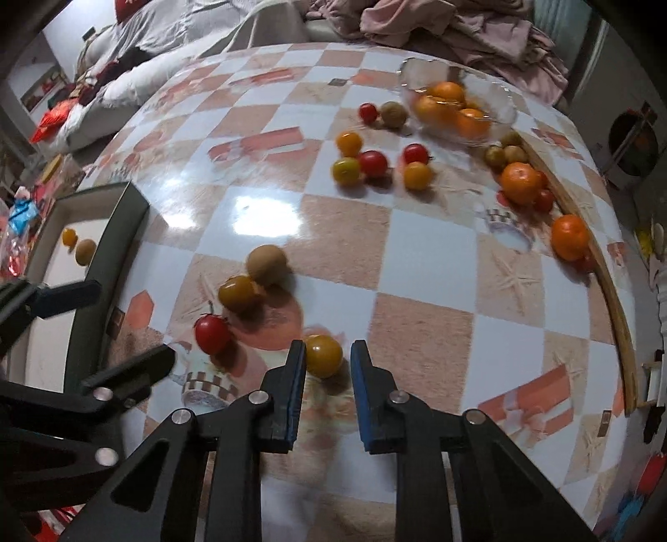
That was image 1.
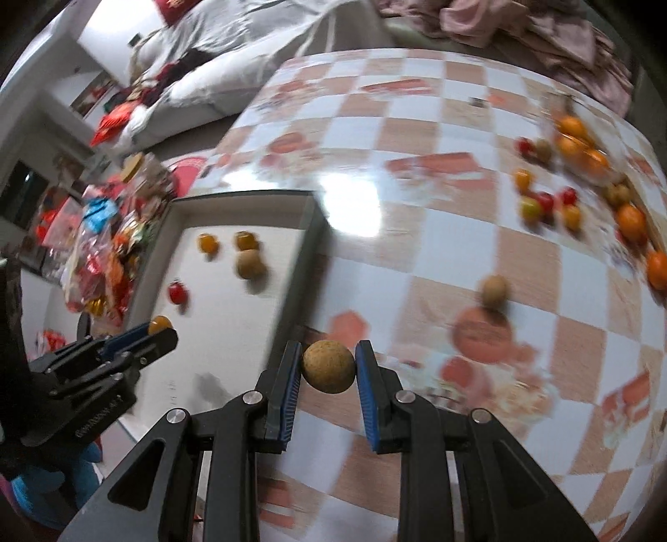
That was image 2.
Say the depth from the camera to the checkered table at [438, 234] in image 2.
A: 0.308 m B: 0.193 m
B
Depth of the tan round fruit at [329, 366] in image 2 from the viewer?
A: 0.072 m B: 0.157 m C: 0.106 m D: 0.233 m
C
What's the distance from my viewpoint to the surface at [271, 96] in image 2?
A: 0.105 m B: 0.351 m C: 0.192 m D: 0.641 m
B
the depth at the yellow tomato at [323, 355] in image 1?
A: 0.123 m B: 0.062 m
A
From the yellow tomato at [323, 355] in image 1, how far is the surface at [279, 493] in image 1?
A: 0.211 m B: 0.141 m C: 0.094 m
C
